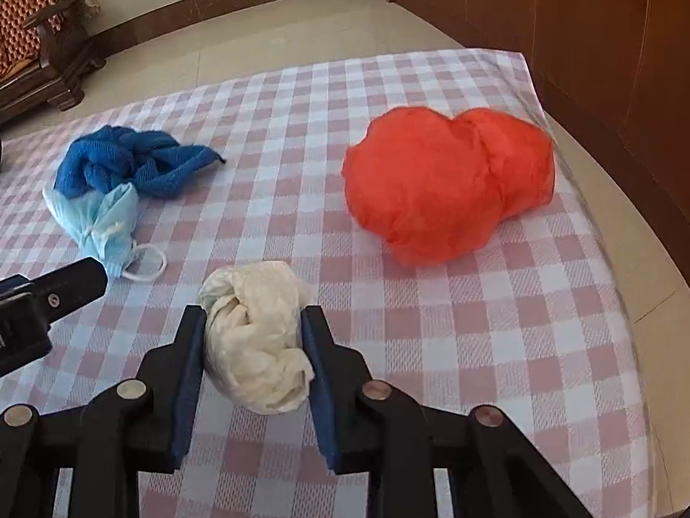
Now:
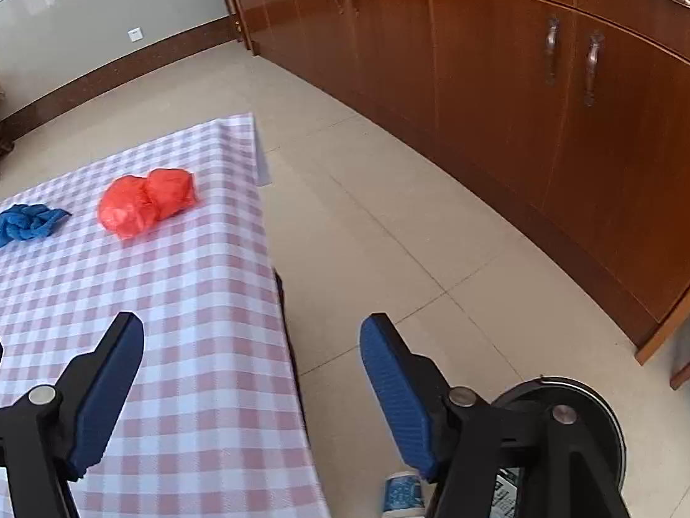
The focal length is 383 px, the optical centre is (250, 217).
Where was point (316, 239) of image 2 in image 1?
hidden
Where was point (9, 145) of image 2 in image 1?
[99, 62]
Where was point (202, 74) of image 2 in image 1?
[329, 12]
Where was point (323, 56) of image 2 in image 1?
[486, 14]
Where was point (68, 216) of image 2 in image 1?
[219, 163]
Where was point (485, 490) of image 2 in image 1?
on the gripper
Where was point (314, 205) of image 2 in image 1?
hidden
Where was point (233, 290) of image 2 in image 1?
[648, 427]
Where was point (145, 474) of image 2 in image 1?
out of view
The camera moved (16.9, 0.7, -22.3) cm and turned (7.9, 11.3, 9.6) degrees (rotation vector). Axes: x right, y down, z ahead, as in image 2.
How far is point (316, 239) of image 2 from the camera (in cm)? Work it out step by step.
Match in image 1: hidden, so can't triangulate
Depth by eye ≈ 95.1 cm
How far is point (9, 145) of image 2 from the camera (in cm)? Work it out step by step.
Match in image 1: (99, 62)
Lens distortion: too large to triangulate
Depth by eye ≈ 225.9 cm
